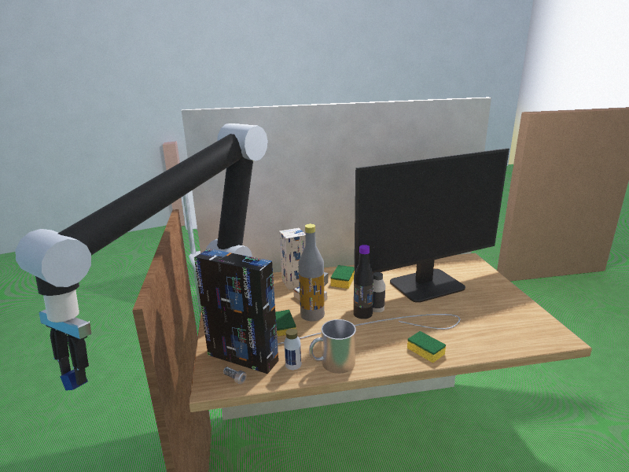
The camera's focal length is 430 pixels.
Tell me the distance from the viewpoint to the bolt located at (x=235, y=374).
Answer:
~4 ft
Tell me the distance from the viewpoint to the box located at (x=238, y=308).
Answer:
~4 ft
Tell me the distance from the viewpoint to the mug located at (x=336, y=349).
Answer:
~4 ft
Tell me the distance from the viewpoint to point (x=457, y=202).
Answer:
~5 ft
